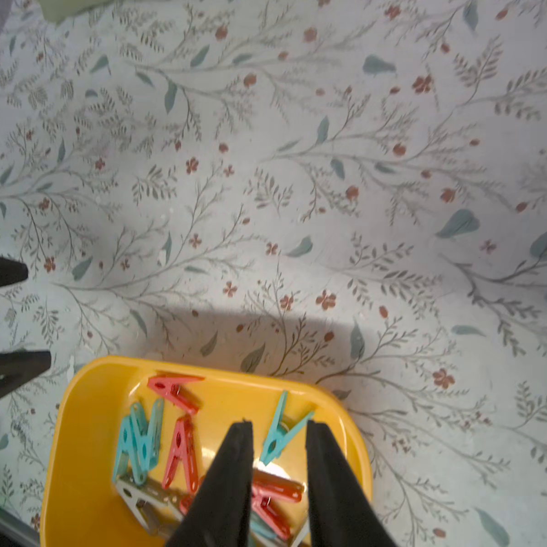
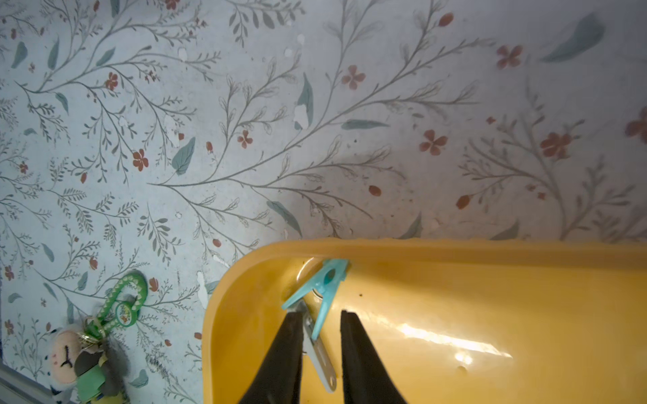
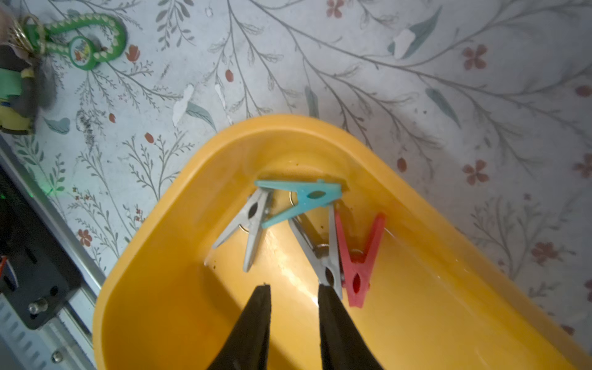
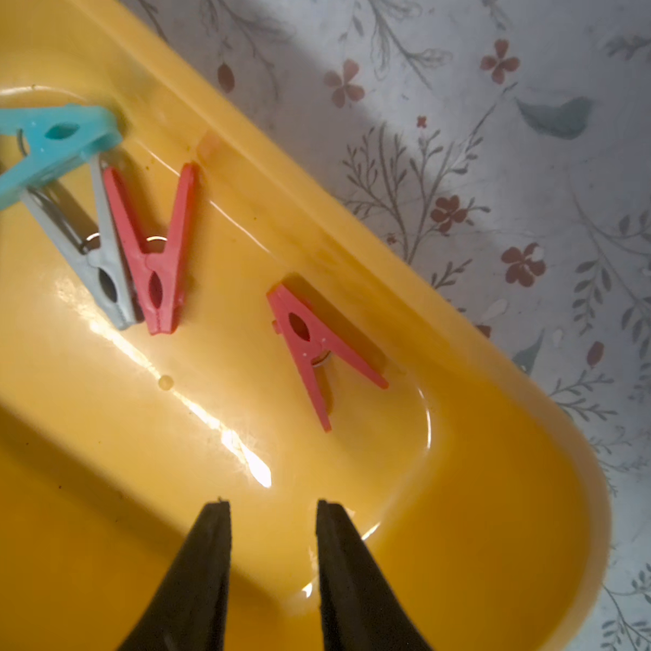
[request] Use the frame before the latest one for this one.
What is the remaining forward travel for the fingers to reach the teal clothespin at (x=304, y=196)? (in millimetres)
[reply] 49 millimeters
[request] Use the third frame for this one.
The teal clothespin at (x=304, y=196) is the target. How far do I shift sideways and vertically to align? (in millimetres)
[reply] 6 millimeters right and 22 millimeters up
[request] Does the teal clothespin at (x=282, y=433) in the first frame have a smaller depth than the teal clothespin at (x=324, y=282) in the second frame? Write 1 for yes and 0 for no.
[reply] 0
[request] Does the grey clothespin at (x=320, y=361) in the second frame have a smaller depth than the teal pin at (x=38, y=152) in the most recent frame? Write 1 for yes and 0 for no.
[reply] 0
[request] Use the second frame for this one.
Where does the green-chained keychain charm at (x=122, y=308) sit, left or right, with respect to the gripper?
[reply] left
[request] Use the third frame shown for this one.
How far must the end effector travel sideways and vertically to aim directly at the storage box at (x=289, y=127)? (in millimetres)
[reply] 2 millimeters left and 70 millimeters up
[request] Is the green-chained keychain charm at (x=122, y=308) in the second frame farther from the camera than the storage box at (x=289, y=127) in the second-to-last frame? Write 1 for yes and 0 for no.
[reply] 1
